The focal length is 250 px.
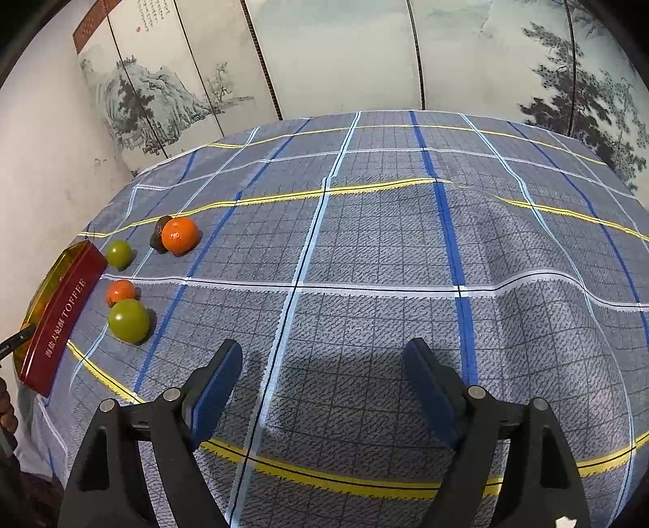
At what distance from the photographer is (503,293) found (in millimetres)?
117

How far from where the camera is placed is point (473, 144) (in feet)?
0.846

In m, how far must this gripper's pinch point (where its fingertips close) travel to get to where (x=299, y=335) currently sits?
0.017

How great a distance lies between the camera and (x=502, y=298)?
117mm

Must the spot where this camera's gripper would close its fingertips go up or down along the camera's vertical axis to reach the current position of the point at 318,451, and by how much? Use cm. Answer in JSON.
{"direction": "down", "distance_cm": 4.5}

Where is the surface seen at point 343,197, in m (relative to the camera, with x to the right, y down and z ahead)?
(0.019, -0.071, 0.219)

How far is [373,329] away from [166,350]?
5.66 inches

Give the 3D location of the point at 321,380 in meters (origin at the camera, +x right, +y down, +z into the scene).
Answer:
(-0.001, 0.053, 0.119)

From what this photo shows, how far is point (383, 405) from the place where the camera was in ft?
0.343

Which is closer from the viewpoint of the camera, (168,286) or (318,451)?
(318,451)

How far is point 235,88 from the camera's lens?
2.484 ft

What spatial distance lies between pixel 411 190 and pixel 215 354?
0.632ft

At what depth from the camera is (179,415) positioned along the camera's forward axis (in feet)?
0.202

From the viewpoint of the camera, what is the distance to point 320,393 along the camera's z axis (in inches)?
4.54

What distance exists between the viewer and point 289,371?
126 mm

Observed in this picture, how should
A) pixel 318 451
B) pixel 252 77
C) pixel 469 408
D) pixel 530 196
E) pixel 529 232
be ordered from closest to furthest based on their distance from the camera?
pixel 469 408 → pixel 318 451 → pixel 529 232 → pixel 530 196 → pixel 252 77

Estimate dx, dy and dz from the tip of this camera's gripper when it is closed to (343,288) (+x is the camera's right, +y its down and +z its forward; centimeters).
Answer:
(1.2, -2.9, 2.5)

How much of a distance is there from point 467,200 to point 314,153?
21.5cm

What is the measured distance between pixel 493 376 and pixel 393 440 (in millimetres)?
59

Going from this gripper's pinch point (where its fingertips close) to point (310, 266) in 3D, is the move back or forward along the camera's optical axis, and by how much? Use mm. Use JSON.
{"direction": "forward", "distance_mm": 42}

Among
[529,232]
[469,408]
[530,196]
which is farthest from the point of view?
[530,196]

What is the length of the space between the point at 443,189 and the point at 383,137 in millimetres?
174

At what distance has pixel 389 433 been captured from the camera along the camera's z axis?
95 mm

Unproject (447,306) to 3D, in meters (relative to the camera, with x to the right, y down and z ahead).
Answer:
(0.070, 0.017, 0.129)

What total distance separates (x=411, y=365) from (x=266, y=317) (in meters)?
0.092

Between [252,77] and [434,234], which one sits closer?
[434,234]
